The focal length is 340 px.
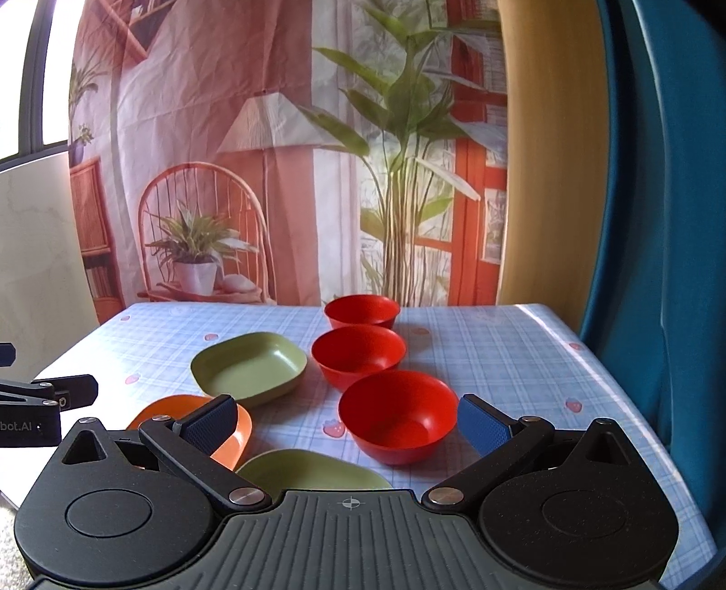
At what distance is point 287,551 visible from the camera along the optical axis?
0.043 m

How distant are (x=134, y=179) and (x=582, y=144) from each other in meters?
1.128

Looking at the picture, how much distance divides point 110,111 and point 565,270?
1.289 m

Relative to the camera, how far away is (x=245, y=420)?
0.340 meters

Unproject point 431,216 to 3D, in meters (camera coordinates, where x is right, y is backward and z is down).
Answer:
(0.168, -0.658, -0.204)

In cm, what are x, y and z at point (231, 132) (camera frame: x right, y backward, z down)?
(-26.5, -65.0, -41.4)

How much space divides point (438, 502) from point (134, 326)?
72.9 centimetres

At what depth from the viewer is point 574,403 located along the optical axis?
0.363 metres

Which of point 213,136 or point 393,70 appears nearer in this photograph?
point 393,70

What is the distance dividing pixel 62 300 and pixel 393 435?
4.291ft

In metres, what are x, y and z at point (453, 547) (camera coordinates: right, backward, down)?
(0.017, -0.043, 0.037)

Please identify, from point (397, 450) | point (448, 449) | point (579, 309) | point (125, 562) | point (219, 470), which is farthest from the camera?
point (579, 309)

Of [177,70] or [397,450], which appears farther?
[177,70]

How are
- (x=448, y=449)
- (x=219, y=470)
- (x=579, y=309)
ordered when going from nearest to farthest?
(x=219, y=470)
(x=448, y=449)
(x=579, y=309)

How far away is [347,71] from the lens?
556mm

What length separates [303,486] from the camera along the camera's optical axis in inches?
11.27

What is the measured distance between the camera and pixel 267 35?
536 millimetres

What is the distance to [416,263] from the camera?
0.707 meters

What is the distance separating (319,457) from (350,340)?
0.694 feet

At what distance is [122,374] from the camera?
0.458 meters

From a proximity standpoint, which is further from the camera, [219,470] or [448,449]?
[448,449]

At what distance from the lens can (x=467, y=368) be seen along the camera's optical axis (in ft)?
1.507

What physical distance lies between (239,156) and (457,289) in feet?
1.847
